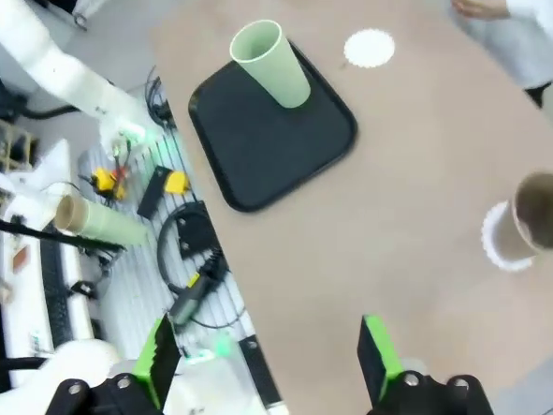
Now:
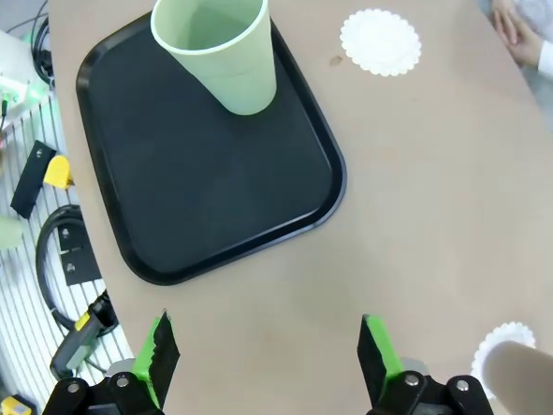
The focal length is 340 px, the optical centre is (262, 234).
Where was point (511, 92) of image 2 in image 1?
[463, 51]
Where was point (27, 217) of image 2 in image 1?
[150, 219]
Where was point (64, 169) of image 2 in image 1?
[180, 180]
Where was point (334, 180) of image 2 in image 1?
[351, 129]
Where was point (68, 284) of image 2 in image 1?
[183, 260]
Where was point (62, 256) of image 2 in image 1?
[179, 240]
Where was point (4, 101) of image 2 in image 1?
[128, 141]
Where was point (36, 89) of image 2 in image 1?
[153, 132]
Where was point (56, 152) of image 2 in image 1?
[173, 171]
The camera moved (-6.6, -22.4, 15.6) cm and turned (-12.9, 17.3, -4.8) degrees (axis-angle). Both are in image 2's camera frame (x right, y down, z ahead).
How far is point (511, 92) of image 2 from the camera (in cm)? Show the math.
Same point in image 1: (463, 51)
Lens distortion: too large to triangulate
Depth by eye ≈ 31.0 cm
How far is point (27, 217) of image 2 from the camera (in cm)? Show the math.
Same point in image 1: (150, 219)
Lens distortion: too large to triangulate
Depth by eye ≈ 56.1 cm
